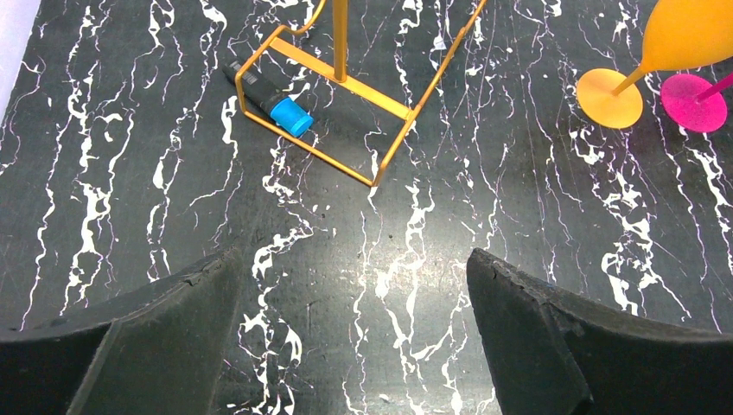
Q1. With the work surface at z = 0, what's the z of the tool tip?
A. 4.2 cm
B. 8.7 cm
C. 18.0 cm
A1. C

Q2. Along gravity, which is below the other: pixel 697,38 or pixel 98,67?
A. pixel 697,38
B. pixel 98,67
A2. B

